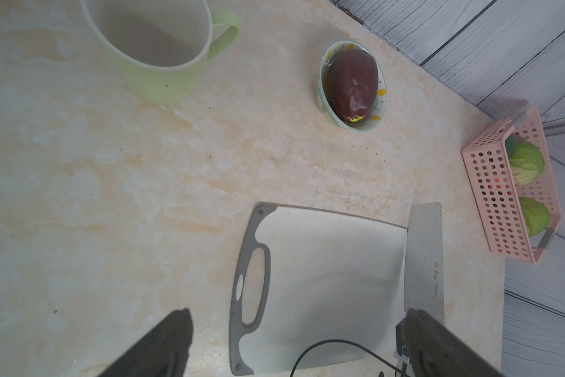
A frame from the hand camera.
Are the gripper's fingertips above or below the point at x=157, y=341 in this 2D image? above
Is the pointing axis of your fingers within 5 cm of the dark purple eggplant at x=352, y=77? no
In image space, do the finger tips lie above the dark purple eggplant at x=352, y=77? no
